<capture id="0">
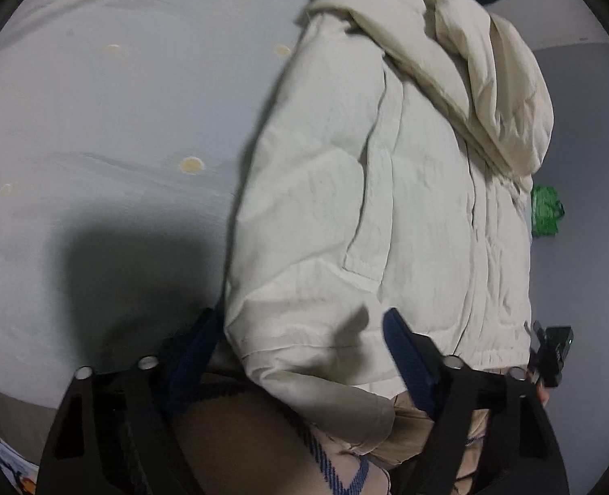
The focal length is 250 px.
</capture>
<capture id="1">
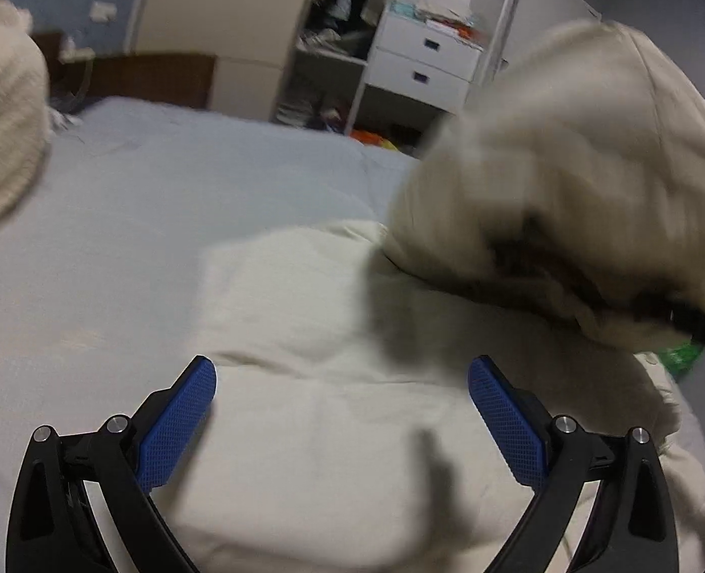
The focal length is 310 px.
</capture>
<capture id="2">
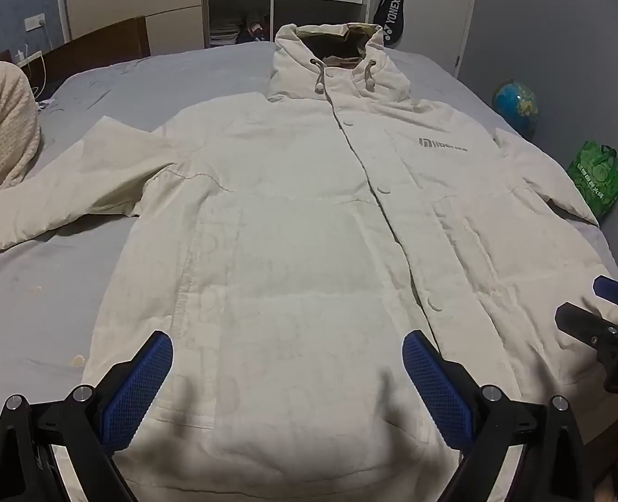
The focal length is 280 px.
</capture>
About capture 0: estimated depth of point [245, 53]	0.131 meters.
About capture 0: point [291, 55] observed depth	0.147 meters.
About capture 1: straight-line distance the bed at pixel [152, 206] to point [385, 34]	1.354 meters.
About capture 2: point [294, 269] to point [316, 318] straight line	0.042 meters.
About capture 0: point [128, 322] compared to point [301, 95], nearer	Point [128, 322].
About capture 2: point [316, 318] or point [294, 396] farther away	Point [316, 318].
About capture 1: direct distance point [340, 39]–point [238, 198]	1.278 meters.
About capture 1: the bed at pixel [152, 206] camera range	0.314 meters.
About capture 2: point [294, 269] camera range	0.193 meters.
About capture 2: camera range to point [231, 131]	0.335 meters.
